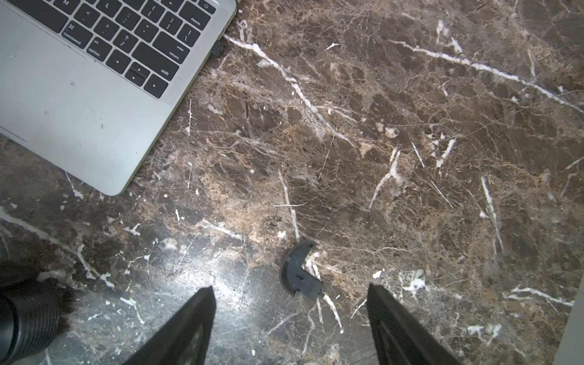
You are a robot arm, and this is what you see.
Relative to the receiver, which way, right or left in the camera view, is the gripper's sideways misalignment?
right
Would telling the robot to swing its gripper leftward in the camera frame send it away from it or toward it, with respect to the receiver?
toward it
